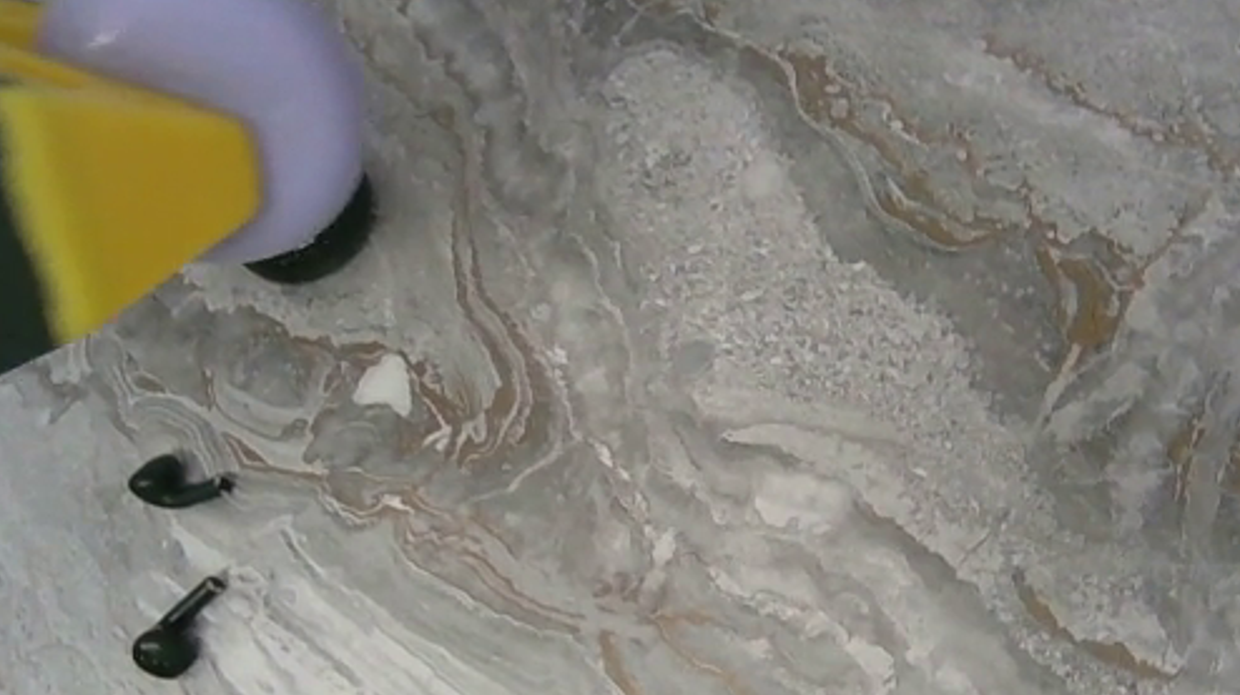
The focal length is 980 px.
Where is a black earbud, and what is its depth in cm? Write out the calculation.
Position in the image: (161, 482)
Endpoints: (136, 469), (211, 498)
Size in the image = sqrt((211 - 136)^2 + (498 - 469)^2) = 80 px
Actual size ≈ 2.6 cm
Depth = focal length * actual size / size in the image = 980 * 2.6 / 80 = 31.9 cm
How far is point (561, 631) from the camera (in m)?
0.26
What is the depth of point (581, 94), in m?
0.30
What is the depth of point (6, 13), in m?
0.15
